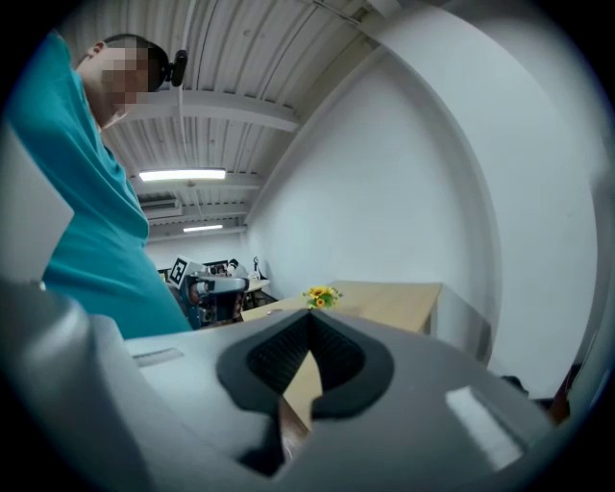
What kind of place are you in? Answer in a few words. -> An indoor workspace with white walls
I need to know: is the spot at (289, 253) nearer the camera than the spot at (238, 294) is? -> no
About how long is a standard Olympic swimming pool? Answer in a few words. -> 50 metres
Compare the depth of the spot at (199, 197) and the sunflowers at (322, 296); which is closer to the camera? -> the sunflowers at (322, 296)
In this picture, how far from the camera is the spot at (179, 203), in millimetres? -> 2820 millimetres
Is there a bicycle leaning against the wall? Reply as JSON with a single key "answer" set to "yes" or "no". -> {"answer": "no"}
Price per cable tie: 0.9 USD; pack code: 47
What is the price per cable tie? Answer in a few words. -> 0.9 USD
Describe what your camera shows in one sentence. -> A person in a teal top stands at the left of a white-walled room, with a gripper in the foreground and yellow flowers by a light wooden table beyond it.
